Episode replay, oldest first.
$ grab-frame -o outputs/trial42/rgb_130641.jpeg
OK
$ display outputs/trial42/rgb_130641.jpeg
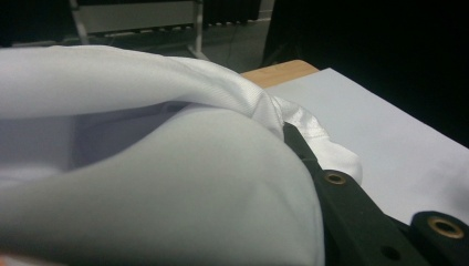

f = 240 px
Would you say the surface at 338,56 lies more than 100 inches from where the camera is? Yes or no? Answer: No
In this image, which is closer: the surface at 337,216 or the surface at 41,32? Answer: The surface at 337,216
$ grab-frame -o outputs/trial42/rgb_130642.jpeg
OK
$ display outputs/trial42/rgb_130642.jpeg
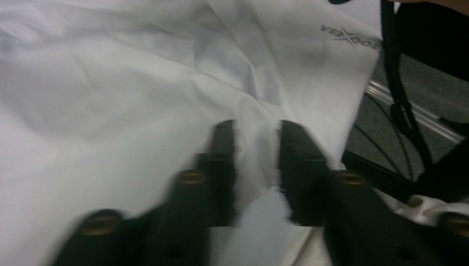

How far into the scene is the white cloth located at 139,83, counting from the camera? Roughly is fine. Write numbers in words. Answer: Seven inches
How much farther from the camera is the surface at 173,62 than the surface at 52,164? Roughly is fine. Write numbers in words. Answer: Two inches
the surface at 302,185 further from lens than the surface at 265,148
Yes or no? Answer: No
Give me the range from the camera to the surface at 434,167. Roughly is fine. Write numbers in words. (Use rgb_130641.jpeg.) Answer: Sixteen inches
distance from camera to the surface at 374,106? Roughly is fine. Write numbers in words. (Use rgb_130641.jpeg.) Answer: Twenty-one inches
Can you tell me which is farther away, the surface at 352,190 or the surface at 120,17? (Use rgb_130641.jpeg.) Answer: The surface at 120,17
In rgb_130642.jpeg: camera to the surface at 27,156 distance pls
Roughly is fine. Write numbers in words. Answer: Five inches
